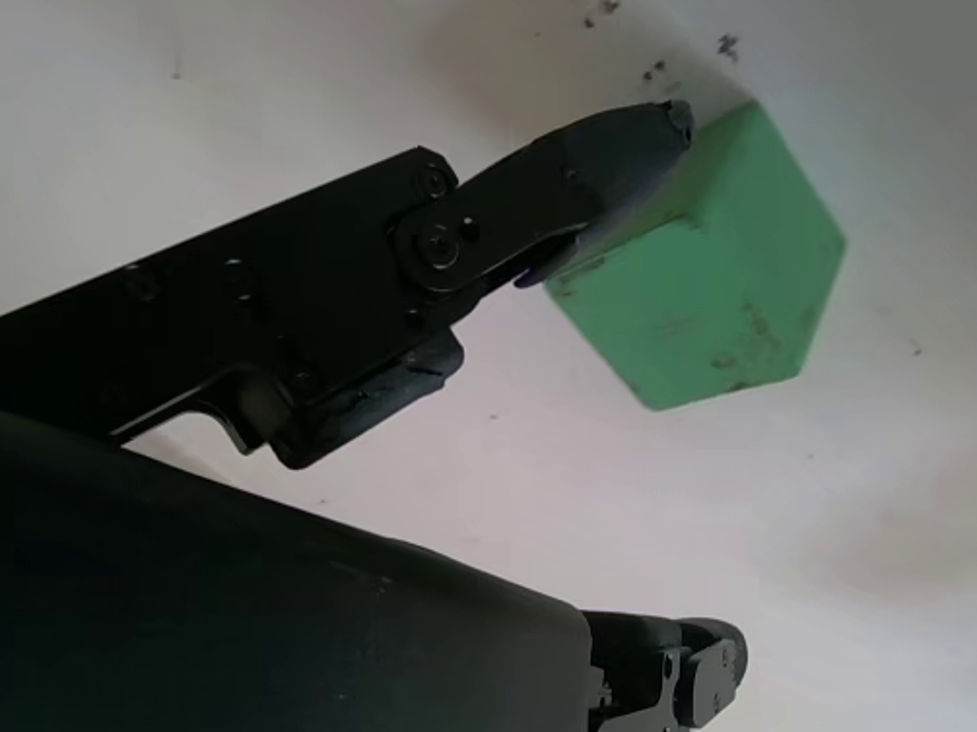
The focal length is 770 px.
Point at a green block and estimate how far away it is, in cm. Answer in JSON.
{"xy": [702, 299], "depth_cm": 16.8}
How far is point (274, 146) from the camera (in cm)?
27.2
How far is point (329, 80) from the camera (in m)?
0.238
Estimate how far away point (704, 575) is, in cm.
35.3
